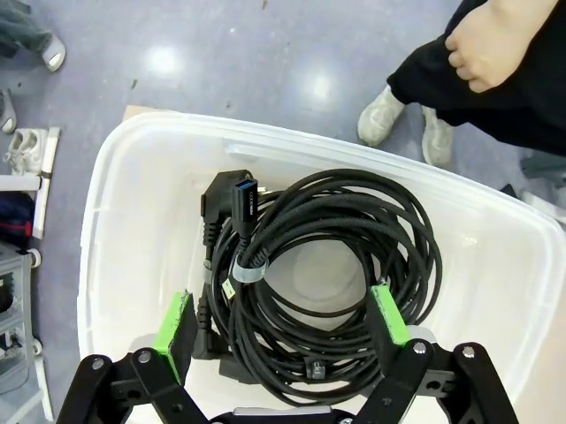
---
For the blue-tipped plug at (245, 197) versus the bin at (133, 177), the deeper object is the blue-tipped plug.
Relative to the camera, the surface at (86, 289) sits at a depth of 17 centimetres.
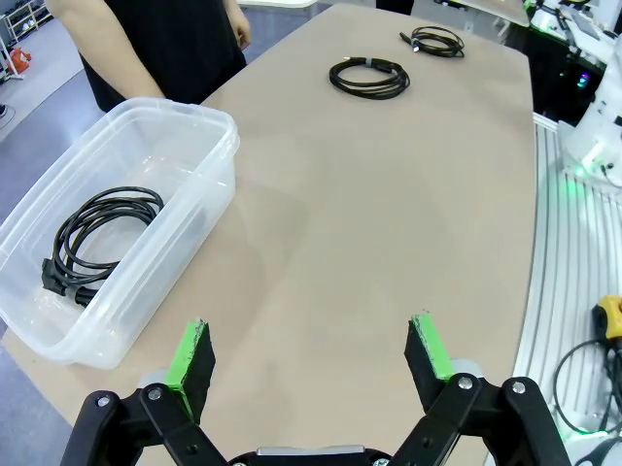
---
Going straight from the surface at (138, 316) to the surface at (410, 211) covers 36 centimetres.
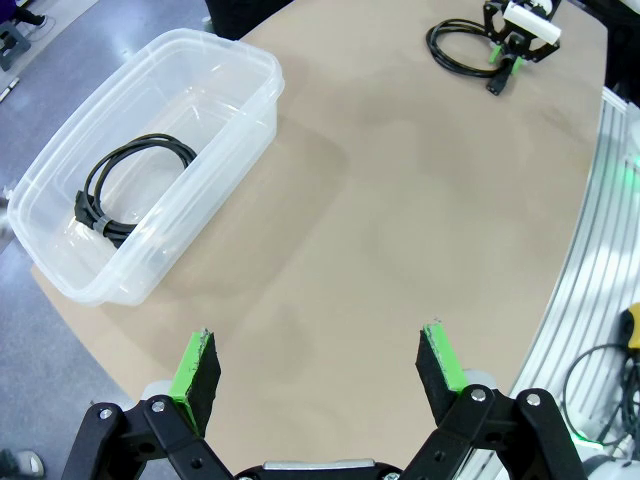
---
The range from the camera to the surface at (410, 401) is 34 centimetres.
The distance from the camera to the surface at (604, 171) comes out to 60 centimetres.
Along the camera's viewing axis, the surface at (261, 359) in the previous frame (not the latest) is 35 centimetres out.
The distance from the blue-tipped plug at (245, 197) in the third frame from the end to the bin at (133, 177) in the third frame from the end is 8 centimetres.
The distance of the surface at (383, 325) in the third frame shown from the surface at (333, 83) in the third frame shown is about 35 centimetres.
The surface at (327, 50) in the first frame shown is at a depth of 113 centimetres.
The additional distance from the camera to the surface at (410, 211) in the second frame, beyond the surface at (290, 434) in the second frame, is 15 centimetres.
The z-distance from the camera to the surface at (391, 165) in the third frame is 44 centimetres.
